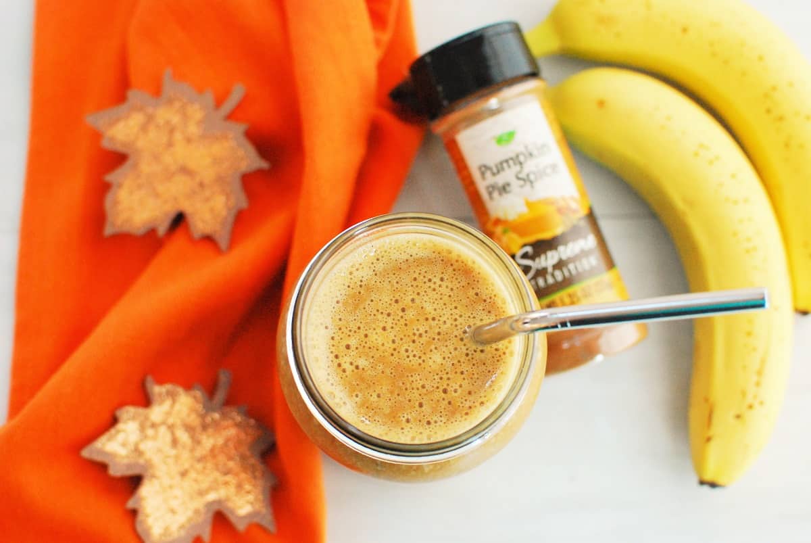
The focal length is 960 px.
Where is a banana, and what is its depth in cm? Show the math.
Pixel: (704, 246)
Edges: (629, 71), (766, 441)
Apparent size = √((766 - 629)² + (441 - 71)²) = 395 px
Actual size ≈ 12.7 cm
Depth = focal length · actual size / apparent size = 960 · 12.7 / 395 = 30.9 cm
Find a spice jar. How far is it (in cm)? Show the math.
Pixel: (520, 178)
Edges: (454, 39), (607, 353)
Apparent size = √((607 - 454)² + (353 - 39)²) = 349 px
Actual size ≈ 11.0 cm
Depth = focal length · actual size / apparent size = 960 · 11.0 / 349 = 30.3 cm
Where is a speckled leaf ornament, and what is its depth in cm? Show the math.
Pixel: (188, 462)
Edges: (113, 426), (269, 501)
Apparent size = √((269 - 113)² + (501 - 426)²) = 173 px
Actual size ≈ 5.5 cm
Depth = focal length · actual size / apparent size = 960 · 5.5 / 173 = 30.5 cm
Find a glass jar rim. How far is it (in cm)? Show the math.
Pixel: (372, 441)
Edges: (404, 211), (411, 462)
Apparent size = √((411 - 404)² + (462 - 211)²) = 251 px
Actual size ≈ 6.7 cm
Depth = focal length · actual size / apparent size = 960 · 6.7 / 251 = 25.6 cm
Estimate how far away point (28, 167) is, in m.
0.321
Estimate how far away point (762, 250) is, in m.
0.304
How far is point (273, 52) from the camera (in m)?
0.319
